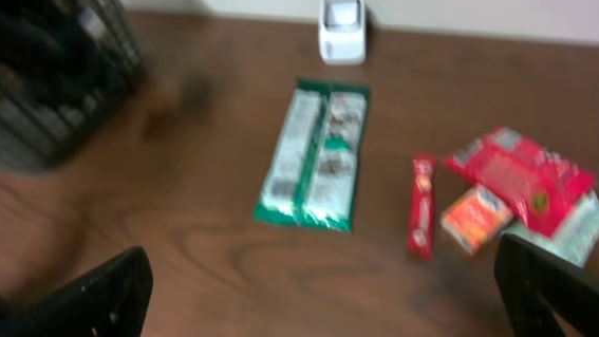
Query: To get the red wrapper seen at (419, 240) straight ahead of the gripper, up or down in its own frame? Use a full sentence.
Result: In the gripper's frame, the vertical direction toward the red wrapper seen at (419, 240) is down.
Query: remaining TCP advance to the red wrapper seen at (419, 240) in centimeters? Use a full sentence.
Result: The axial distance from the jaws to the red wrapper seen at (419, 240) is 27.8 cm.
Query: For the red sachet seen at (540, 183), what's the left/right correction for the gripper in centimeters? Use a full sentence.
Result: The lateral shift required before the jaws line up with the red sachet seen at (540, 183) is 27.8 cm to the right.
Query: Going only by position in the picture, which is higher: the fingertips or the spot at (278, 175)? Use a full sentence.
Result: The spot at (278, 175) is higher in the picture.
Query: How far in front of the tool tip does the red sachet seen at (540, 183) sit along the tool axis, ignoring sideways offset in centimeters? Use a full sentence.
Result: The forward distance from the fingertips along the approach axis to the red sachet seen at (540, 183) is 29.5 cm.
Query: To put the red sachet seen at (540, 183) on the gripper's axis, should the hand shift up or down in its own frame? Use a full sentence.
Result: In the tool frame, pointing straight at the red sachet seen at (540, 183) requires the gripper to move down.
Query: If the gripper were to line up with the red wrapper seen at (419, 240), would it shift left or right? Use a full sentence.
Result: For alignment with the red wrapper seen at (419, 240), the direction of travel is right.
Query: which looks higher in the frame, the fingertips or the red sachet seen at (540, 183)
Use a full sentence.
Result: The red sachet seen at (540, 183) is higher in the frame.
